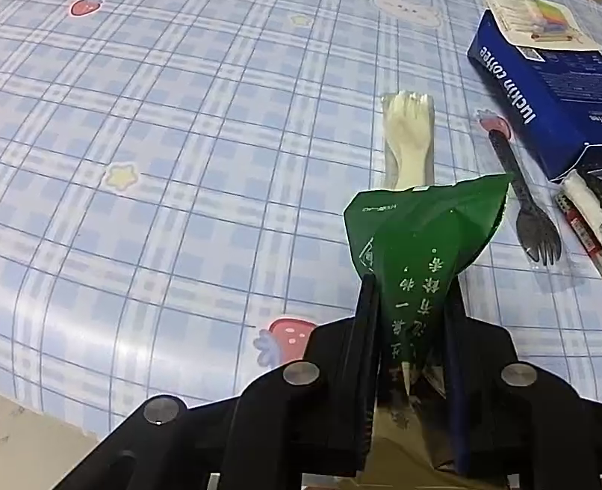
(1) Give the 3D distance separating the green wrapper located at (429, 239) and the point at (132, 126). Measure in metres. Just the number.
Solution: 0.19
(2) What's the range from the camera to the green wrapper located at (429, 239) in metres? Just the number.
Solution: 0.11
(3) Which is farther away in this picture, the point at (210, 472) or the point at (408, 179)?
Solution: point at (408, 179)
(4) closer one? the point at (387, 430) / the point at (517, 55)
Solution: point at (387, 430)
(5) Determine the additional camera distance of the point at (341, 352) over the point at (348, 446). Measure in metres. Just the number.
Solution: 0.02
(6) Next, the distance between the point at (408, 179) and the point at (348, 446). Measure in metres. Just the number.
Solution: 0.18
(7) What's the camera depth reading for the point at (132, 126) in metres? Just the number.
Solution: 0.24
